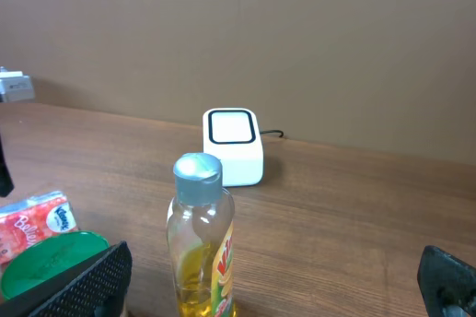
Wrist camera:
* **the red packet left/right of gripper:** left
* **the yellow bottle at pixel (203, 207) left/right of gripper:** left
* **the red packet observed depth:** 28.5 cm
* **remaining fingertip advance to the yellow bottle:** 9.1 cm
